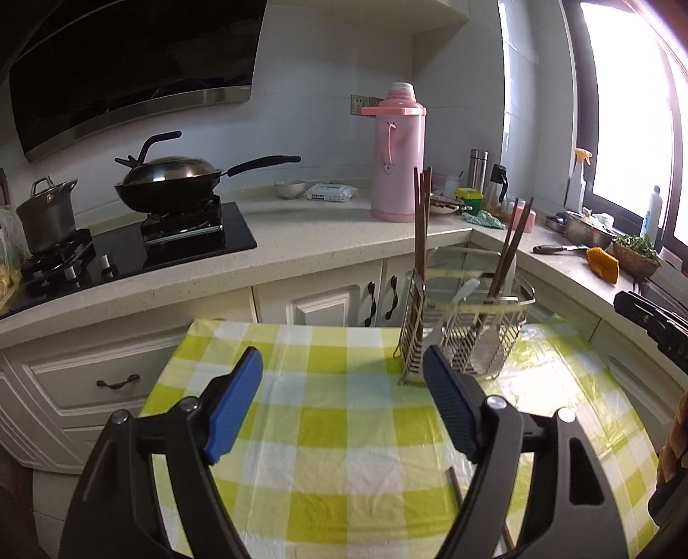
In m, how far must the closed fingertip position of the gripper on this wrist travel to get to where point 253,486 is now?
0.212

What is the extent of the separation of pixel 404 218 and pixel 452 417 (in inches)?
24.47

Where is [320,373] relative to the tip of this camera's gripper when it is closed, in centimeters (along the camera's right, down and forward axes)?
(-3.1, 9.1, 22.4)

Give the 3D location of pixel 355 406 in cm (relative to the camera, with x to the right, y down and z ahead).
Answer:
(1.6, 15.5, 30.7)

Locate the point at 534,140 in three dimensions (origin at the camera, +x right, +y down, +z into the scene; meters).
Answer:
(0.808, -0.602, 0.777)

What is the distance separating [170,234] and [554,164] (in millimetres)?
1385

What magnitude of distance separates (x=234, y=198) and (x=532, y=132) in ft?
4.055

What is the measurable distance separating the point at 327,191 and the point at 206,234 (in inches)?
16.86

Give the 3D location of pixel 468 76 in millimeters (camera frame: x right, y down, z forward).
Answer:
(477, -783, 689)

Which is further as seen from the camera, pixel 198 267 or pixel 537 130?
pixel 537 130

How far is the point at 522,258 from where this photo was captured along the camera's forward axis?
0.534m

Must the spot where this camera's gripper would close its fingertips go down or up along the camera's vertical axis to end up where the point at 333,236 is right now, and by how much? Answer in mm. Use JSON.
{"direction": "up", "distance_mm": 134}

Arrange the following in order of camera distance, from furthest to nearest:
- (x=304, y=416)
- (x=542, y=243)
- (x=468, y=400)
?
1. (x=542, y=243)
2. (x=304, y=416)
3. (x=468, y=400)

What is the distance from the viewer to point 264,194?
930 millimetres

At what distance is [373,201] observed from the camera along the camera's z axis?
26.67 inches

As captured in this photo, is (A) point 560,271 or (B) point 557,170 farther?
(B) point 557,170

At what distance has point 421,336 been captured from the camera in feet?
0.968

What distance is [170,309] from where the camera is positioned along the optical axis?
404mm

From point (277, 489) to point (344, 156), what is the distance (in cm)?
110.0

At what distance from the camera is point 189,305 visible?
1.374 feet

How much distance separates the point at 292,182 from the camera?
2.948 ft

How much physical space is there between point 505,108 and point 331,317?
0.888 metres

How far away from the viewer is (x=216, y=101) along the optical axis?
2.105ft

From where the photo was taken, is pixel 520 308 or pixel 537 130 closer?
pixel 520 308

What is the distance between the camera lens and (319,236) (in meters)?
0.557

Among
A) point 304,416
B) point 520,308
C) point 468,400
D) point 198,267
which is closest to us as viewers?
point 468,400

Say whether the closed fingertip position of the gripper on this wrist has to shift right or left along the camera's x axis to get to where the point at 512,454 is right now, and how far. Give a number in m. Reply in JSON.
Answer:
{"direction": "right", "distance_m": 0.046}
